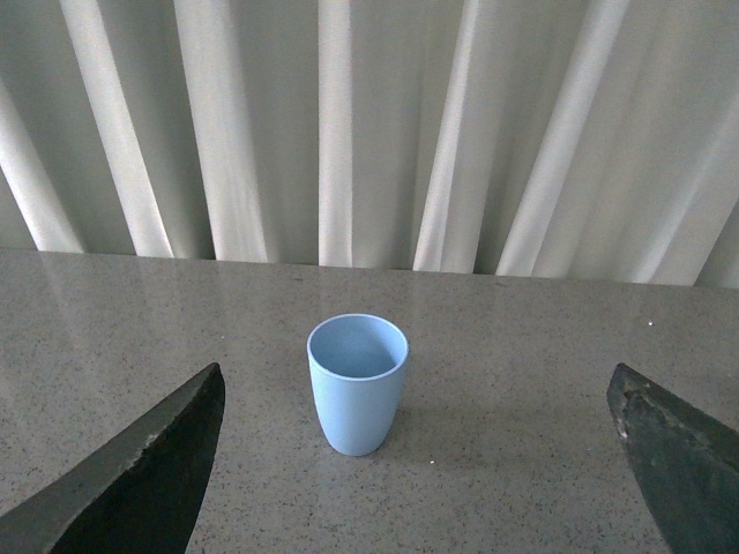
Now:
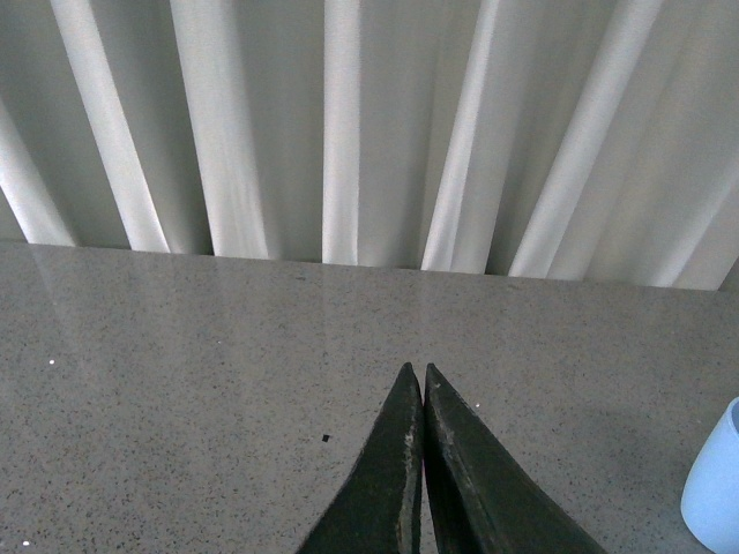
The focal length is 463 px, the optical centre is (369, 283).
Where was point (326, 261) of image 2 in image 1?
[322, 263]
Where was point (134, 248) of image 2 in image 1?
[140, 254]
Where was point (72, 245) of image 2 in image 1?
[80, 251]
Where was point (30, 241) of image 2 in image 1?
[40, 249]
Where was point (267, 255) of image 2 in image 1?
[266, 258]
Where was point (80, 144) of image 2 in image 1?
[90, 156]
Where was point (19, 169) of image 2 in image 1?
[32, 179]
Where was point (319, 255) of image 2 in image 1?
[315, 256]
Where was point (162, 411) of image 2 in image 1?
hidden
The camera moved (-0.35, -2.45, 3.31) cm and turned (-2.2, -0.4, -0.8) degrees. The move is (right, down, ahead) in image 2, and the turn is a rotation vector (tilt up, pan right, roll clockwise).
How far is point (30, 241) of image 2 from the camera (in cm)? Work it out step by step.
Same point in image 1: (40, 249)
Lens distortion: small
Corrected for the turn = (40, 249) rotated by (2.2, 0.4, 0.8) degrees = (44, 227)
Disparity in x = 44 - 30 = 14 px
Pixels from centre = 44 - 369 = -325 px
Depth = (focal length * move right - pixels from centre * move ahead) / disparity = (463 * (-0.35) - (-325) * 3.31) / 14 = (-162.05 - (-1075.75)) / 14 = 913.7 / 14 = 65.3 cm
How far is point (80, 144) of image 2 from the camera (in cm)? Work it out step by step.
Same point in image 1: (90, 156)
Lens distortion: small
Corrected for the turn = (90, 156) rotated by (2.2, 0.4, 0.8) degrees = (93, 133)
Disparity in x = 93 - 80 = 13 px
Pixels from centre = 93 - 369 = -276 px
Depth = (focal length * move right - pixels from centre * move ahead) / disparity = (463 * (-0.35) - (-276) * 3.31) / 13 = (-162.05 - (-913.56)) / 13 = 751.51 / 13 = 57.8 cm
